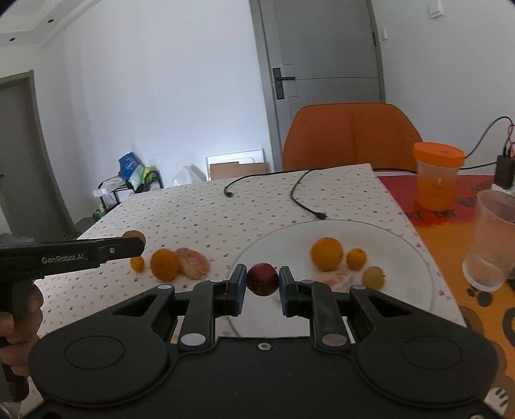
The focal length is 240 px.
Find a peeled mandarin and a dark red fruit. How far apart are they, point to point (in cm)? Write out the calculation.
Peeled mandarin: pixel (193, 263), depth ≈ 31.2 cm
Dark red fruit: pixel (262, 279), depth ≈ 12.5 cm
Offset in the image plane ≈ 10.1 cm
Depth offset = 31.2 - 12.5 = 18.7 cm
Straight-line distance = √(offset in the image plane² + depth offset²) = √(10.1² + 18.7²) = 21.3 cm
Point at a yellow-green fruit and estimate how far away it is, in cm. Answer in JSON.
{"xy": [373, 276], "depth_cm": 22.6}
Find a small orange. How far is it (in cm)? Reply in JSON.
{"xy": [137, 263], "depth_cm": 32.8}
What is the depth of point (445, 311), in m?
0.183
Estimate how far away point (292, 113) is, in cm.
165.4
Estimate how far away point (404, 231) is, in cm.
31.8
